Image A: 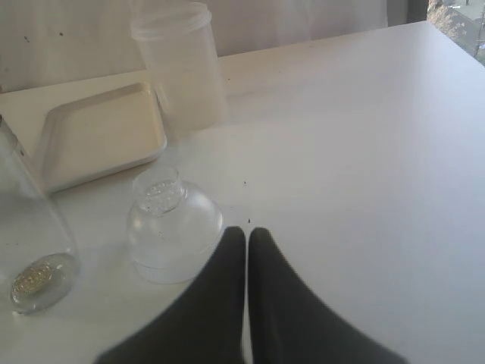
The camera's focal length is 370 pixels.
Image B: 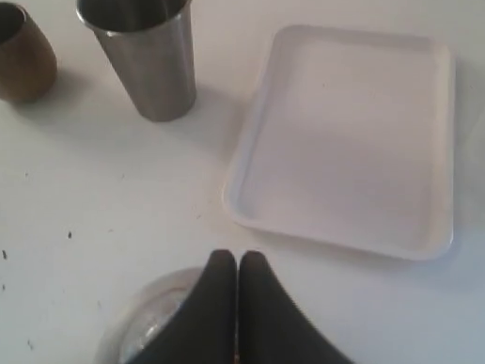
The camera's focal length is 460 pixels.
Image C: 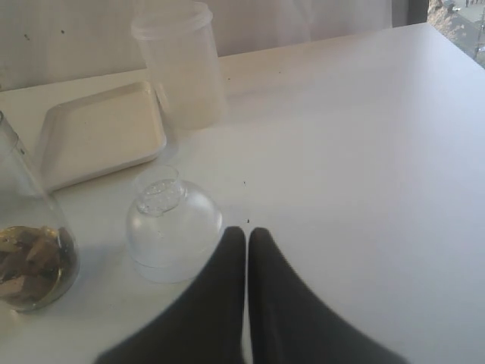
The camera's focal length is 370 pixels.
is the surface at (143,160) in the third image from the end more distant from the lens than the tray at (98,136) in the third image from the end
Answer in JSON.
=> {"estimate": false}
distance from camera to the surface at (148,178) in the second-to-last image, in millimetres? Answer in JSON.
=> {"estimate_mm": 406}
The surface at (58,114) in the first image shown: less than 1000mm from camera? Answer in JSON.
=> {"estimate": true}
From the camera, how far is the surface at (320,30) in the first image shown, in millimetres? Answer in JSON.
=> {"estimate_mm": 696}
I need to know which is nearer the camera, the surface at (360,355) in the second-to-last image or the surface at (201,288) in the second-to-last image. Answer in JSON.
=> {"estimate": "surface at (201,288) in the second-to-last image"}
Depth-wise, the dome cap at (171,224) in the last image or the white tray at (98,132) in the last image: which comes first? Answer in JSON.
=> {"estimate": "dome cap"}
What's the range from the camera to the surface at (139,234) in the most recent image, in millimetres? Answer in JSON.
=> {"estimate_mm": 311}
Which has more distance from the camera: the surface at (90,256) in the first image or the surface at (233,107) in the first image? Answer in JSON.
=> {"estimate": "surface at (233,107) in the first image"}
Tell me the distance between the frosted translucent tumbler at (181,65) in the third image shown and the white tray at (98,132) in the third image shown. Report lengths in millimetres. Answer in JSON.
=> {"estimate_mm": 180}
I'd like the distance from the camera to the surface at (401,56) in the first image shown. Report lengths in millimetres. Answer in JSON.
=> {"estimate_mm": 583}
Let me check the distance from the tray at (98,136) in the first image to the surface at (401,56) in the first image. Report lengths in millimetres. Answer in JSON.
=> {"estimate_mm": 474}
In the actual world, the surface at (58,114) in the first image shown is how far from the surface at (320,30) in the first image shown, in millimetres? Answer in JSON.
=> {"estimate_mm": 483}
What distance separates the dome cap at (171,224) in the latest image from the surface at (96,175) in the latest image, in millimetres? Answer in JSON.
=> {"estimate_mm": 195}
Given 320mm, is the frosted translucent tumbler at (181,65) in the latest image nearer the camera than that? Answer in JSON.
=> {"estimate": false}
